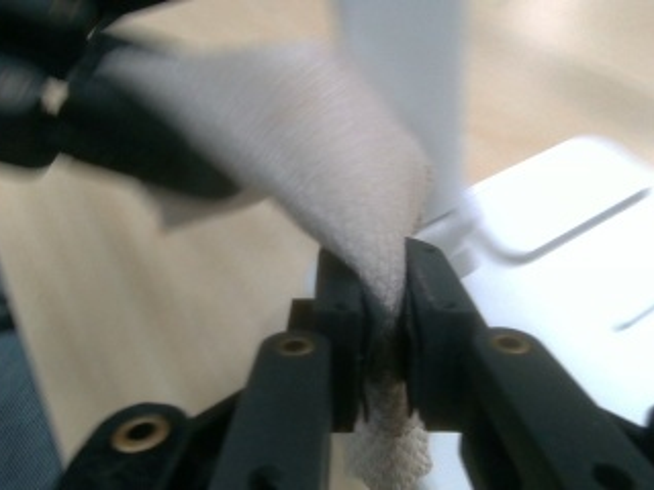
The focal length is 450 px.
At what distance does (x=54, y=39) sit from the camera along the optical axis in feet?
0.401

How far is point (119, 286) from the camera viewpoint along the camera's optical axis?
0.201 metres

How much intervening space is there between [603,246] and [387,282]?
0.137 metres

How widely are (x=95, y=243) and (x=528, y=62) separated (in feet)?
0.962

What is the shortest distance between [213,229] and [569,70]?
0.254m

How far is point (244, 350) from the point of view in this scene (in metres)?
0.178

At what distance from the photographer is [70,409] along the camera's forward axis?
16.7 centimetres

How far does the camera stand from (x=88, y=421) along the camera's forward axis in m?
0.163

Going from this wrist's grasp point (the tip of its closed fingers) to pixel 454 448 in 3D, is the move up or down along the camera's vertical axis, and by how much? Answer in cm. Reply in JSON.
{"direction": "down", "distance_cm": 5.6}

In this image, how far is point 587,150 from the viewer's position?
0.209 meters

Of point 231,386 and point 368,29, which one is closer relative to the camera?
point 368,29

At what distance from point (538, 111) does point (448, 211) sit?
6.27 inches

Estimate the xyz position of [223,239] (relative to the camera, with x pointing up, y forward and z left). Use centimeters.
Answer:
(0.2, 21.5, 4.9)

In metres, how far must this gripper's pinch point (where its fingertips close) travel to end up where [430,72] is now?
0.059

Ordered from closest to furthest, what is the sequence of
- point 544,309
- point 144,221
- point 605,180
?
point 544,309 → point 605,180 → point 144,221

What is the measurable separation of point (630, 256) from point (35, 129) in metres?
0.208

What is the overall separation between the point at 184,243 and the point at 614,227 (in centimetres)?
19.1

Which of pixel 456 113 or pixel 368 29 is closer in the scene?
pixel 368 29

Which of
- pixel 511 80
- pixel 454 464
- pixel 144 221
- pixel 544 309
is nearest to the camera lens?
pixel 454 464

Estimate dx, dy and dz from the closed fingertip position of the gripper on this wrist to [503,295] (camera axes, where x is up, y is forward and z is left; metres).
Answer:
(-0.012, 0.055, -0.056)

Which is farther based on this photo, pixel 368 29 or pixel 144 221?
pixel 144 221

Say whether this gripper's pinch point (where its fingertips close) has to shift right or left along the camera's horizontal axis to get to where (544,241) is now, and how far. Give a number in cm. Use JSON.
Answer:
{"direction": "right", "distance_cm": 7.6}

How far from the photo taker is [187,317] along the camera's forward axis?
0.619 feet

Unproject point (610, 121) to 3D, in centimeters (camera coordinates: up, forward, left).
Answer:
(7.3, 25.5, -16.6)

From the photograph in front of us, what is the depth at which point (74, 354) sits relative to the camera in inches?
7.14

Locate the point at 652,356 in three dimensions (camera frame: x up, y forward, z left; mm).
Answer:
(-39, 150, -113)

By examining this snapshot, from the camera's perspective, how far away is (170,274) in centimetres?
20.3
